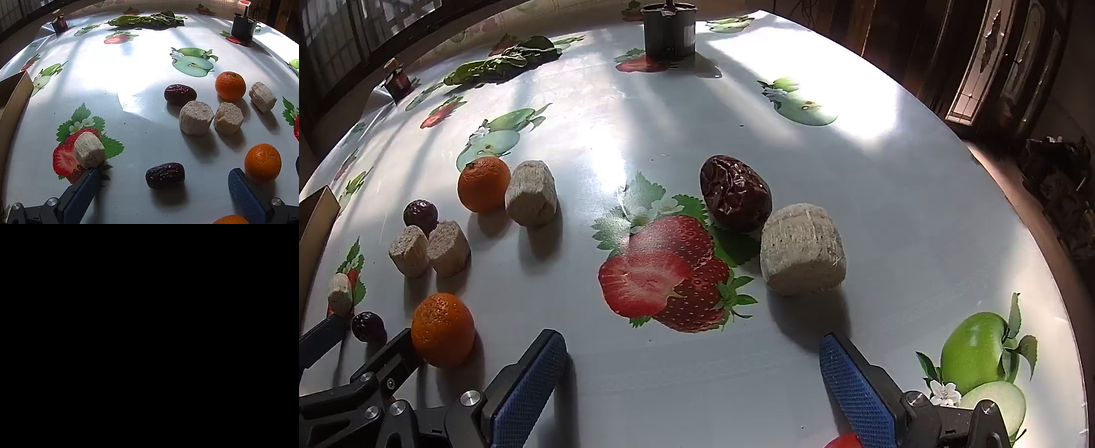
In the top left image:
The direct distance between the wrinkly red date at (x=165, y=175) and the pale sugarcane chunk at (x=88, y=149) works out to 2.2 inches.
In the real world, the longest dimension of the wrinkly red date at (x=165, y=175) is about 1.0 inches.
